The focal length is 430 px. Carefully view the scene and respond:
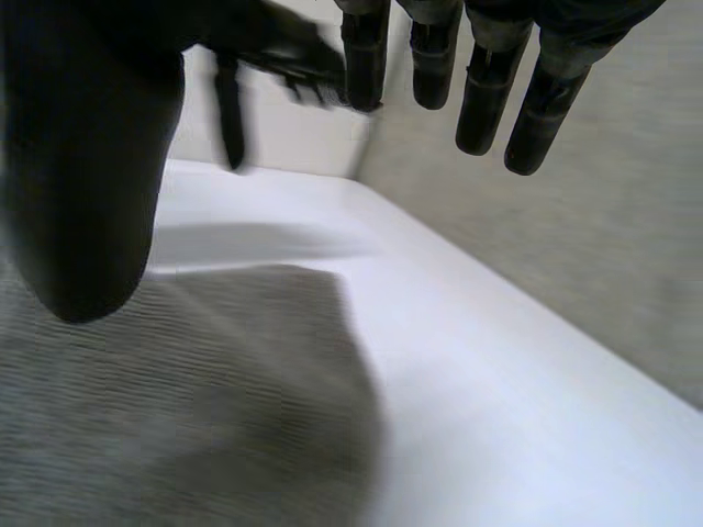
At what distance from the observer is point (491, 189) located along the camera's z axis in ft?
2.309

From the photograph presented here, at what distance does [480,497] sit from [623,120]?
51.2cm

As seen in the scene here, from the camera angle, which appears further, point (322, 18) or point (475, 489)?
point (322, 18)

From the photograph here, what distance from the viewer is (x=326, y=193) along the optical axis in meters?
0.763

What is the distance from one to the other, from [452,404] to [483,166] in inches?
18.00

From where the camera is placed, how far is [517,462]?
13.66 inches

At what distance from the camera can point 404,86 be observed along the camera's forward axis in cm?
83.2

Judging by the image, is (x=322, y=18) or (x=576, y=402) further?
(x=322, y=18)

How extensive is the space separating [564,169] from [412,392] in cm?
43.2

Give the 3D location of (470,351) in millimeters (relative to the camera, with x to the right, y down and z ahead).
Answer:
(131, 98, 461)

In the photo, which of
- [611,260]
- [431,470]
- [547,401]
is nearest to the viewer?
[431,470]

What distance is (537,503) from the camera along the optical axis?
0.318m

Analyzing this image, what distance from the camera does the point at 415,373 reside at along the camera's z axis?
15.62 inches

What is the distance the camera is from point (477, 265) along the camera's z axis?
70.3 cm

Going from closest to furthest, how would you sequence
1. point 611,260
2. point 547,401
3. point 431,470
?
point 431,470 → point 547,401 → point 611,260

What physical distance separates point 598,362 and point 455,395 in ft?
0.861

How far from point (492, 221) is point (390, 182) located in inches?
9.35

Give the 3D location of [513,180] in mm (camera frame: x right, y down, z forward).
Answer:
(260, -124, 677)

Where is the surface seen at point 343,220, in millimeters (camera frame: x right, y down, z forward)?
(-7, -61, 664)

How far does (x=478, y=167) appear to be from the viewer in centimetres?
72.0

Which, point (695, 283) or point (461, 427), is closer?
point (461, 427)

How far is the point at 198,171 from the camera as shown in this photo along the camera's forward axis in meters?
0.658

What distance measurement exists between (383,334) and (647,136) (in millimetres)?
430
